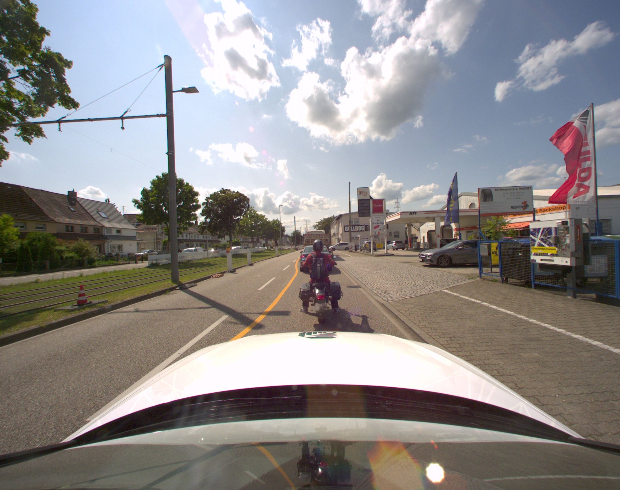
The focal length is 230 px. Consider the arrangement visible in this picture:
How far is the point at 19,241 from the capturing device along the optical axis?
2249cm

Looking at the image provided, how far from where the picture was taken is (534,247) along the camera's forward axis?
5.81 meters

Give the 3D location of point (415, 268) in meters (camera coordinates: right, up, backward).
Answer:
(5.16, -1.26, -11.81)

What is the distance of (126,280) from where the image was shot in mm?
12621

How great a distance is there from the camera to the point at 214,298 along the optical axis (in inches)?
277

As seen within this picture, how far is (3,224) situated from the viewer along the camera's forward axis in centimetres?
2113

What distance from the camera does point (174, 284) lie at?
961 centimetres

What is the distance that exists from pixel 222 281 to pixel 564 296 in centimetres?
1137

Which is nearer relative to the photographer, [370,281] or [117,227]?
[370,281]

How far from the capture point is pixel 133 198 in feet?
76.2

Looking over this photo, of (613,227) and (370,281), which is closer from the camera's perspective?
(370,281)

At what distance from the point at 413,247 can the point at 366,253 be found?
11439 mm

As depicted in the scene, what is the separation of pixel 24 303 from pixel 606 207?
37.5 m

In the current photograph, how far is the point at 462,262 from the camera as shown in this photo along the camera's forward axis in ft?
39.2

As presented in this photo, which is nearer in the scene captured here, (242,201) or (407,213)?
(407,213)

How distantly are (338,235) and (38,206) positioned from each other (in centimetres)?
5135

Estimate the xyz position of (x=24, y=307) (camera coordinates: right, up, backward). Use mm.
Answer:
(-8656, -1890, -6926)

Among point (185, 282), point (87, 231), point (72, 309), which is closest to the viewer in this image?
point (72, 309)

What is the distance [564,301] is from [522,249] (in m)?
2.10

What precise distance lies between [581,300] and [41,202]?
4977cm

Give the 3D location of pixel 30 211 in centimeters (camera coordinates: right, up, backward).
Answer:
(-3490, 392, -2847)

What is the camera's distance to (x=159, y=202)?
2323 cm

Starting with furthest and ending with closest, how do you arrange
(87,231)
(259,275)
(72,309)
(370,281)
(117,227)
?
(117,227), (87,231), (259,275), (370,281), (72,309)
